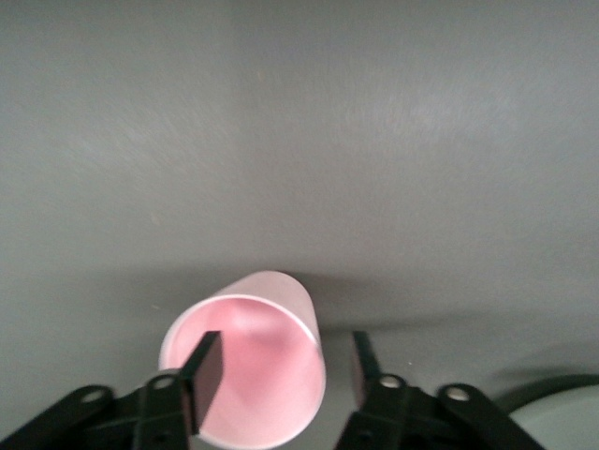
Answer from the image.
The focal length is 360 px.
[INFO] the spot at pixel <86, 60> z-depth (cm): 23.7
[INFO] distance between the spot at pixel <368, 123> and the spot at pixel <86, 60> (cm): 18.9
[INFO] point-to-point distance the spot at pixel <74, 341>–the spot at pixel <58, 164> (cm): 12.6
[INFO] the spot at pixel <101, 307> distance from viewpoint (cm): 25.4
[INFO] true distance the spot at pixel <188, 54> to the spot at pixel <101, 307> (cm): 18.2
